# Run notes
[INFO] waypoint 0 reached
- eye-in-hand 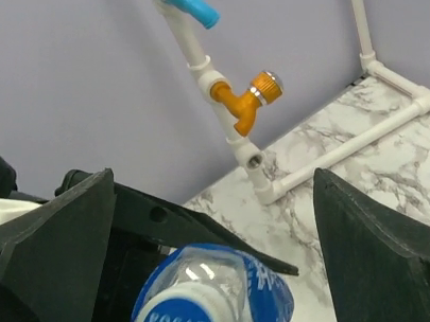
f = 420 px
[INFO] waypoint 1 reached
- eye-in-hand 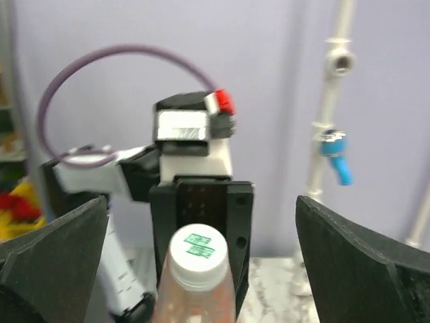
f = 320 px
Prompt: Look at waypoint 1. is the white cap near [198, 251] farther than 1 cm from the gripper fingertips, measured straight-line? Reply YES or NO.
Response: YES

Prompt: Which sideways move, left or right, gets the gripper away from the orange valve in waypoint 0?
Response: left

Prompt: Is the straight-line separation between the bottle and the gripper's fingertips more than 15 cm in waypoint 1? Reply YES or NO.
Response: NO

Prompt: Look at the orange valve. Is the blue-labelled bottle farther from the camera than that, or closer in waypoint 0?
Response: closer

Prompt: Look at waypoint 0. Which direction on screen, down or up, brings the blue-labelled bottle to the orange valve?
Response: up

